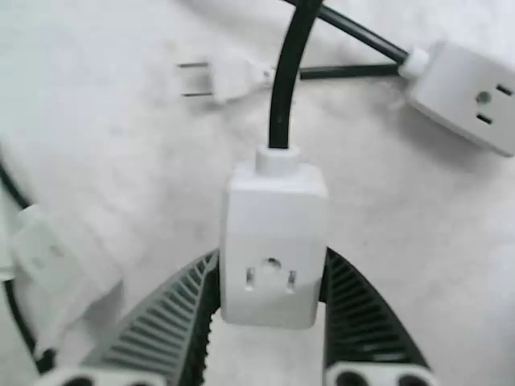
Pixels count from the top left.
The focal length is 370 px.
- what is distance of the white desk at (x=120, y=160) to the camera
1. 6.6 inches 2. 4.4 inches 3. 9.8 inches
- 1
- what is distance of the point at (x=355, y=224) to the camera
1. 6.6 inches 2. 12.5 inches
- 1
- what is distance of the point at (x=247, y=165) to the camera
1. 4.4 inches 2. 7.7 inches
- 1
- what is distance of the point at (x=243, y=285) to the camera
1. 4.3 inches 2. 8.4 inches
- 1
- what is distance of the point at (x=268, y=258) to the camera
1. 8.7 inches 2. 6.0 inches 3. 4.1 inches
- 3
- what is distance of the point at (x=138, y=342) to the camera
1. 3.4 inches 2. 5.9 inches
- 1
